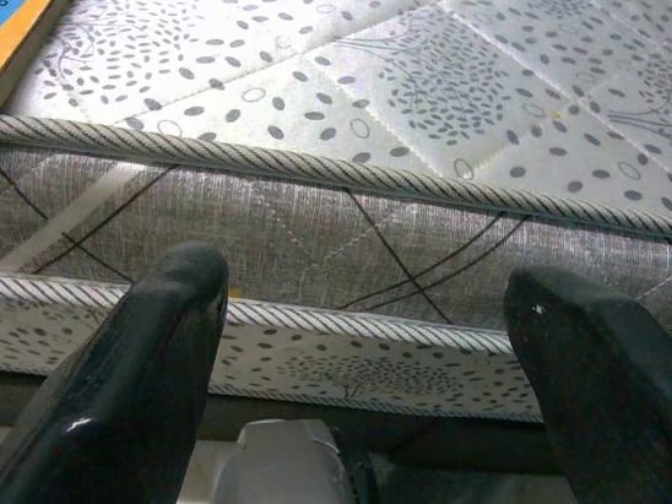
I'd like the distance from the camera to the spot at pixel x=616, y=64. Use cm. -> Roughly 27.8 centimetres.
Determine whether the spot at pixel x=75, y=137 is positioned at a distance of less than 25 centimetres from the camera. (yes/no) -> Yes.
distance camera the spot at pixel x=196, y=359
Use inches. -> Maybe 3.1 inches.
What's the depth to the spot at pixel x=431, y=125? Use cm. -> It's roughly 22.6 centimetres from the lens.
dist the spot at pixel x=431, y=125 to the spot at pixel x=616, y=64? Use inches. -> About 5.3 inches.
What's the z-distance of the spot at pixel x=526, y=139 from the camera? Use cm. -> 23.2 centimetres, roughly.
